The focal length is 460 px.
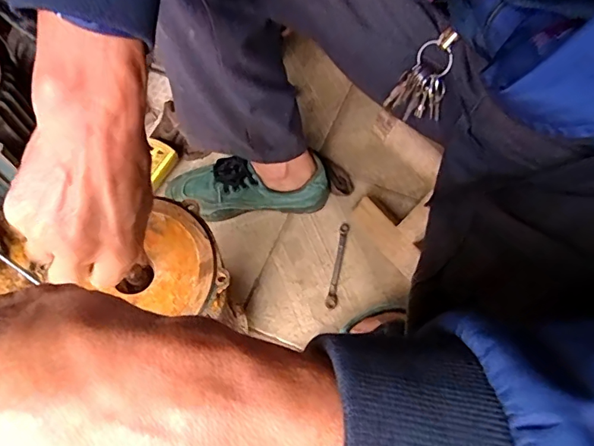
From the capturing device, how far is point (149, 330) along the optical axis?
0.398ft

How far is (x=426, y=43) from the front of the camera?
0.449 metres

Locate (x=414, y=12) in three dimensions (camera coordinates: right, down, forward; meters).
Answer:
(0.110, -0.197, 0.436)

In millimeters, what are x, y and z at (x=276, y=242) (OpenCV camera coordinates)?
(-33, 32, 744)

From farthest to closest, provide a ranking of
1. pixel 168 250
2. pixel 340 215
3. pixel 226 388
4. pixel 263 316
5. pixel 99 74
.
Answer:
pixel 340 215, pixel 263 316, pixel 168 250, pixel 99 74, pixel 226 388

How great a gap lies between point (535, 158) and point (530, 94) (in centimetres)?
19.7

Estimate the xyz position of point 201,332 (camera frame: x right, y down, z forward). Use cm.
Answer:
(-2.5, 2.9, 12.3)

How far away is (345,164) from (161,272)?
0.460 meters

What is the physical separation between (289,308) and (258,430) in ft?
1.898

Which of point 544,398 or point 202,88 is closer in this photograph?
point 544,398

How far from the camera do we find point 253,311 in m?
0.687

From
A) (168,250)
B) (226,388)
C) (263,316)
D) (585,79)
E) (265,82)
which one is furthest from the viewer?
(263,316)

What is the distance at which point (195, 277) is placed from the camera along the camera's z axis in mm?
400

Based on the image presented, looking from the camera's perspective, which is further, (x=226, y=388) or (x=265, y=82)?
(x=265, y=82)

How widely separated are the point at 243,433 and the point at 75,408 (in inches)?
1.61

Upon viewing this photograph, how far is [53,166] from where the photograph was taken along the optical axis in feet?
0.899

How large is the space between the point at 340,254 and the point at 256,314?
0.521 feet

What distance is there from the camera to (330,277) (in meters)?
0.711

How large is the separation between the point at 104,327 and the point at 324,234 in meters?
0.634

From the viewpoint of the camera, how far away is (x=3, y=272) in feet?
2.247

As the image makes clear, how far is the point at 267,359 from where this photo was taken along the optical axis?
0.121m

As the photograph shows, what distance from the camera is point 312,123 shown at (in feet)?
2.693

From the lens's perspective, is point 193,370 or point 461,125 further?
point 461,125
